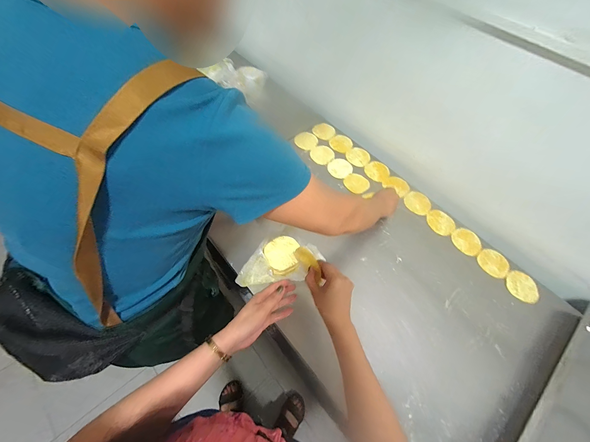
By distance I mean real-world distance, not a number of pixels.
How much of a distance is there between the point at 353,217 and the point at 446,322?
0.39 metres

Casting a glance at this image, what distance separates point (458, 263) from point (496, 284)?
10.2cm

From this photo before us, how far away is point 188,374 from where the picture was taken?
35.0 cm

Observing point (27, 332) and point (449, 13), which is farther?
point (449, 13)

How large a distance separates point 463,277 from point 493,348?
169 mm

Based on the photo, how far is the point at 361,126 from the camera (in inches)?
44.65

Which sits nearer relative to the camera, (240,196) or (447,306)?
(240,196)

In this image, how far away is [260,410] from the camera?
1087 mm

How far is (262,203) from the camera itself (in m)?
0.33

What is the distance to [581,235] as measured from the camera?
28.77 inches

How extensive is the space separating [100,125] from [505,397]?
0.83m

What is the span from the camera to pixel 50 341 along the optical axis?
0.37 m

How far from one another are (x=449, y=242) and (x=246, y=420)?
663 mm

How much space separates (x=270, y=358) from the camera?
1266 mm

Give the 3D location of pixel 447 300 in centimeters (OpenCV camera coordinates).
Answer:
(38.6, 20.1, 62.7)

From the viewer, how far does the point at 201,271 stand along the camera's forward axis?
534 millimetres

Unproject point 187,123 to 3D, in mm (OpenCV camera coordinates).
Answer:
(-102, -93, 235)

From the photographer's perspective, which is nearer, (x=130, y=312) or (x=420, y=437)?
(x=130, y=312)

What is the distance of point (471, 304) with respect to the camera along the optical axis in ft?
2.05

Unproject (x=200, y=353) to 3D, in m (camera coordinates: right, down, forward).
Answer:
(-0.141, 0.197, 0.370)

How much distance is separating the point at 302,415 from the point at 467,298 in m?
0.88

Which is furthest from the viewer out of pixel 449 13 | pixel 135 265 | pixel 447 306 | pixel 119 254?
pixel 449 13

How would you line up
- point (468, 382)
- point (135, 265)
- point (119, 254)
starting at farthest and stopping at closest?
point (468, 382) > point (135, 265) > point (119, 254)
